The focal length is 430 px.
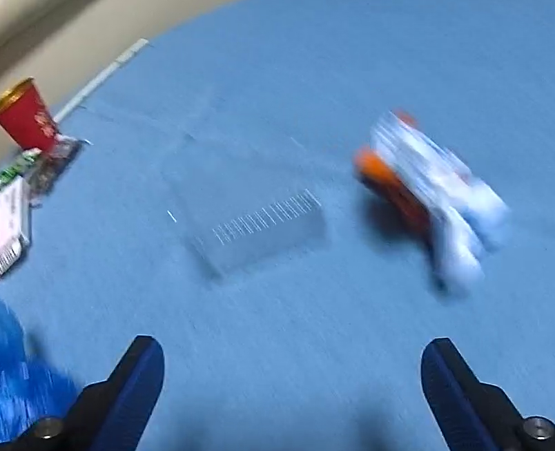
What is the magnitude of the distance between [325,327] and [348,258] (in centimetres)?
4.3

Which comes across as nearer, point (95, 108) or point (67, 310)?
point (67, 310)

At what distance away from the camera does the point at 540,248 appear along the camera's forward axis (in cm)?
19.7

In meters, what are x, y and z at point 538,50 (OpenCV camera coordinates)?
(0.239, -0.161, 0.313)

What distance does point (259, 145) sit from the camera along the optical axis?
0.323 m

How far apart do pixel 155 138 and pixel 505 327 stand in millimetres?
327

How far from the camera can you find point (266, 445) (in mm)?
176

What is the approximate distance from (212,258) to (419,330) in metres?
0.131

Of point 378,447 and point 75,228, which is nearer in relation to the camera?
point 378,447

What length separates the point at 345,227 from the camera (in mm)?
247

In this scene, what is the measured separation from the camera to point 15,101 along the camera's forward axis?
1.289 feet

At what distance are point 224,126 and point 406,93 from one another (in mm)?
155

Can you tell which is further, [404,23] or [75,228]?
[404,23]

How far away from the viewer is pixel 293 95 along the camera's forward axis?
357 mm

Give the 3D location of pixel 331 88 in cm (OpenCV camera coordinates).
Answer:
(4.6, -11.8, 34.9)

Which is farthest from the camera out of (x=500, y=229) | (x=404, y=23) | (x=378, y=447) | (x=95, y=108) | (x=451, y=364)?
(x=95, y=108)

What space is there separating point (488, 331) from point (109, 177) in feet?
1.065

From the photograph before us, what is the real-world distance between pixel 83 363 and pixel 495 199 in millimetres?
255

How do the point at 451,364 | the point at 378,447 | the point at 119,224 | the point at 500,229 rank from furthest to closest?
the point at 119,224 → the point at 500,229 → the point at 378,447 → the point at 451,364

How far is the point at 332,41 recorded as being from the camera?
40.9 centimetres

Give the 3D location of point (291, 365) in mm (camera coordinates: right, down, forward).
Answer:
(7, 69, 200)

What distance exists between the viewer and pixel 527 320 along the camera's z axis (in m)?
0.176

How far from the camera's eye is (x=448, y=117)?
0.284m
